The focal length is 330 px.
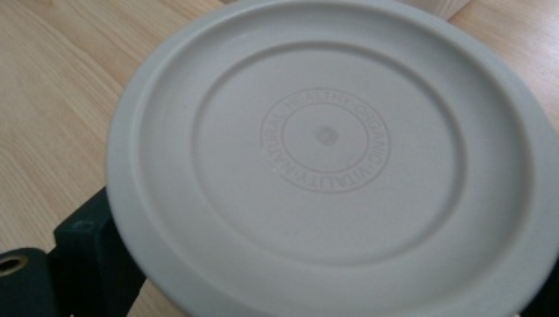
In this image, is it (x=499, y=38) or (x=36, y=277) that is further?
(x=499, y=38)

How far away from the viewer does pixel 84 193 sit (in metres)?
0.152

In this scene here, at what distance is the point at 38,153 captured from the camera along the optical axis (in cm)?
16.4

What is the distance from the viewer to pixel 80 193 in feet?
0.499

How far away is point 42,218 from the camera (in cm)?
14.5

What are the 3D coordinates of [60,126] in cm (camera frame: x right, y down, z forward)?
(-11.7, -1.7, 17.3)

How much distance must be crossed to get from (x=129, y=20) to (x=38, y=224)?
0.148 m

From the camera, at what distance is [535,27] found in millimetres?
219

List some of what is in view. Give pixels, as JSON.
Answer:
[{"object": "lid", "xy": [329, 143]}]

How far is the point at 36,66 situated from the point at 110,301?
19.4 cm

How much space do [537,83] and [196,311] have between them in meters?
0.224

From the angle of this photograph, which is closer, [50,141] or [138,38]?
[50,141]

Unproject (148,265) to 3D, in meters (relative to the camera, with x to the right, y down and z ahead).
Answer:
(-0.023, 0.019, 0.058)

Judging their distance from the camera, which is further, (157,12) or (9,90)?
(157,12)

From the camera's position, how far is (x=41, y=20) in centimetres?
22.4

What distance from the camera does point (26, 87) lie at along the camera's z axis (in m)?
0.189

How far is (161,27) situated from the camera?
0.716ft

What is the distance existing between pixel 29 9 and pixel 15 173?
0.143m
